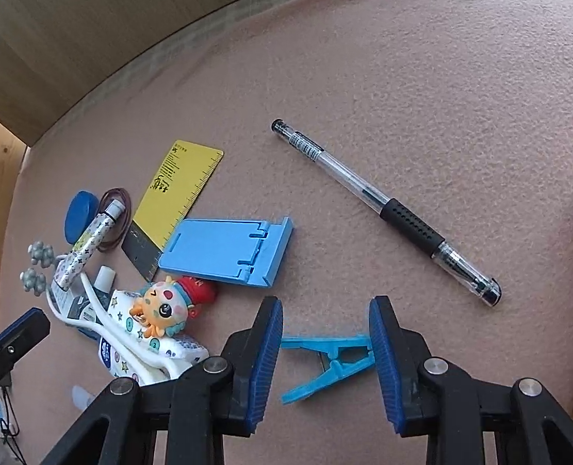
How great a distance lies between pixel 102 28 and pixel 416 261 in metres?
0.385

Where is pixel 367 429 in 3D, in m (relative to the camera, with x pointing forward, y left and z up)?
(0.123, -0.034, -0.092)

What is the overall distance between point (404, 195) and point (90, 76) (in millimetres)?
405

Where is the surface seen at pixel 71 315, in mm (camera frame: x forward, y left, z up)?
(201, 169, -64)

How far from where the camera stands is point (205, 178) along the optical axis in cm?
19.6

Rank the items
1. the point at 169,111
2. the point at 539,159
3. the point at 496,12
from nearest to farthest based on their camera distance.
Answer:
1. the point at 539,159
2. the point at 496,12
3. the point at 169,111

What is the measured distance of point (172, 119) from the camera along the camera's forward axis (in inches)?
9.04

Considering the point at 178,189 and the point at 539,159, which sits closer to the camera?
the point at 539,159

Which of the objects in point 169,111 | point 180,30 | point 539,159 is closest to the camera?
point 539,159

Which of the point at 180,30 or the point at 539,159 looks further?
the point at 180,30

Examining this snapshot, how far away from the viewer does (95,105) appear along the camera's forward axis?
317 millimetres

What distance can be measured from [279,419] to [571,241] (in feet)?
0.545

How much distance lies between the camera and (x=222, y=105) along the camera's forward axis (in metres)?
0.208

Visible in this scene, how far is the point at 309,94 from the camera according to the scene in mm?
179

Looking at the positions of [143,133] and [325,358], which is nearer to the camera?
[325,358]

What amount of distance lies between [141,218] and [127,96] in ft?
0.516

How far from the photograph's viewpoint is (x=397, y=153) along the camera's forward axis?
148 millimetres

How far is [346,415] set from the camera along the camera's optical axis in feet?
0.423

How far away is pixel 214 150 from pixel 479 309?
177mm

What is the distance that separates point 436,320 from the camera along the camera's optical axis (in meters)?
0.123

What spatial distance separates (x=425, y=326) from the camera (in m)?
0.125

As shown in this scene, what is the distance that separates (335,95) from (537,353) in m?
0.171

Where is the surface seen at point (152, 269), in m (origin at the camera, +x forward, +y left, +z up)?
(0.198, 0.090, -0.025)
